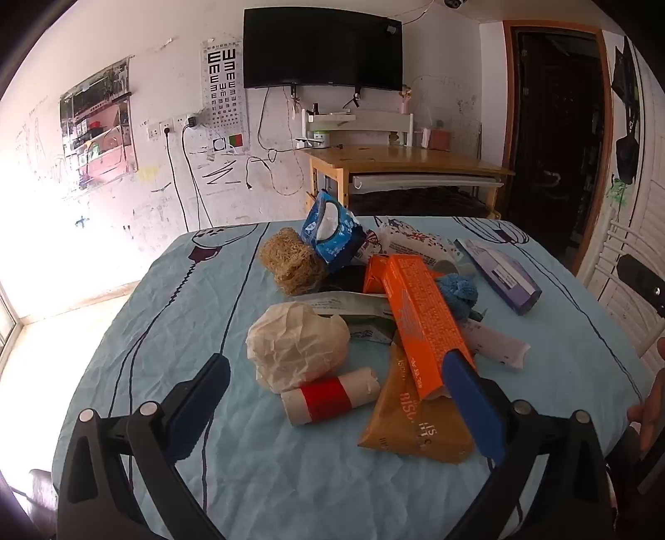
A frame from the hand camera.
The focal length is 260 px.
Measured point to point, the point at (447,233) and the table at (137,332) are 39.0 cm apart.
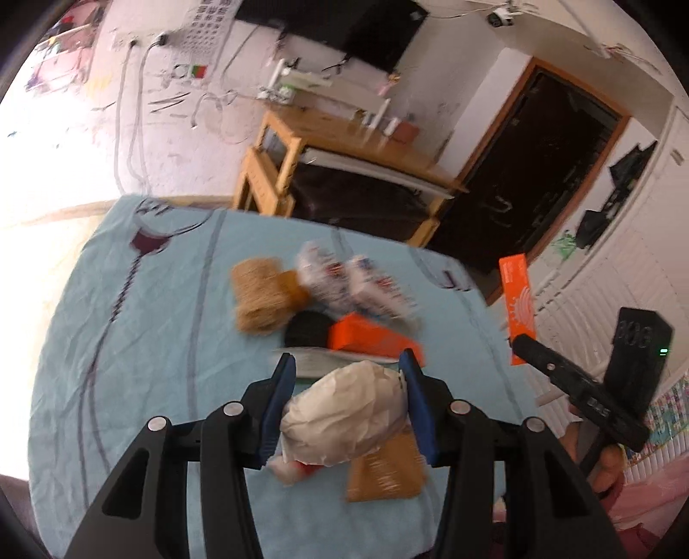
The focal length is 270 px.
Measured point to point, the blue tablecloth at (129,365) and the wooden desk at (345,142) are 96.9 cm apart.
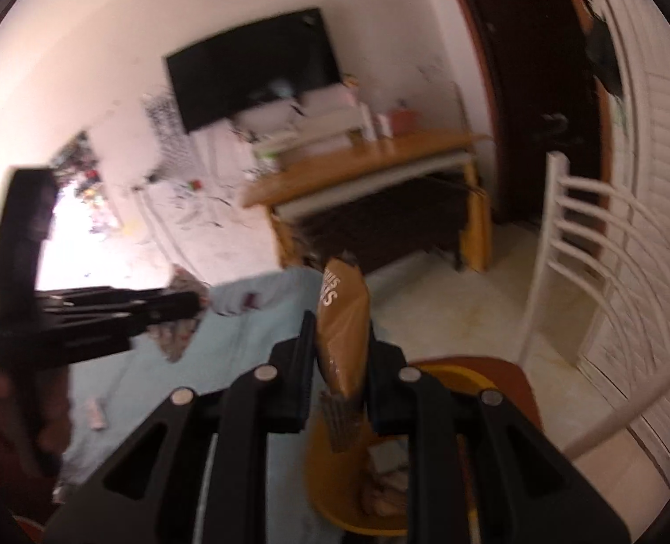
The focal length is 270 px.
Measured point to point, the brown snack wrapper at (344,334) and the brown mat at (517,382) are 55.1 cm apart.
